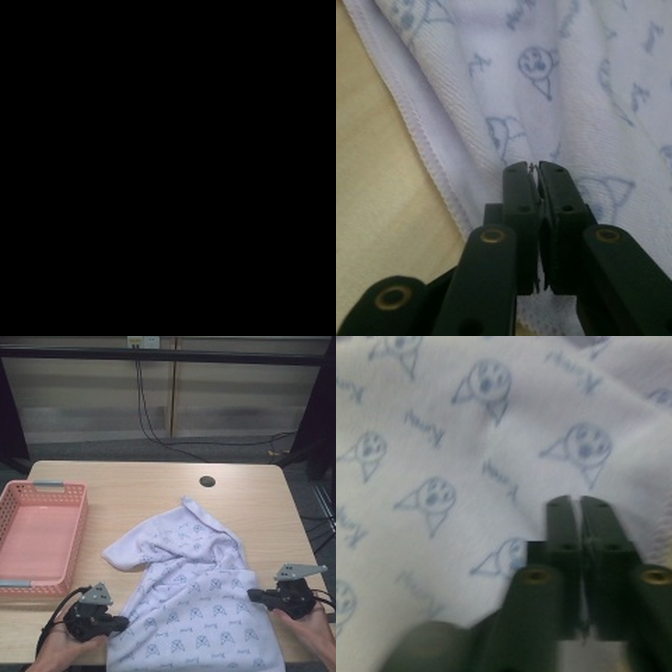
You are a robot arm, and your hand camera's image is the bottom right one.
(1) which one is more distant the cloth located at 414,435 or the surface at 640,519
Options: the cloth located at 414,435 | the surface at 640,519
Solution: the cloth located at 414,435
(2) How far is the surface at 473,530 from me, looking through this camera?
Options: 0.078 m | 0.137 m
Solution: 0.137 m
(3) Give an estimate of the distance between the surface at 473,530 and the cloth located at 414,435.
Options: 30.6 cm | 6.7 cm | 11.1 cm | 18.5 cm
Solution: 6.7 cm
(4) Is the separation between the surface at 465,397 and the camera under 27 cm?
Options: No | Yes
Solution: Yes
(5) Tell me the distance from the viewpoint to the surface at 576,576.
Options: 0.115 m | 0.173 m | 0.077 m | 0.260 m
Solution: 0.077 m
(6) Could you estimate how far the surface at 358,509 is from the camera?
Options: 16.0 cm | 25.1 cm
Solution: 16.0 cm
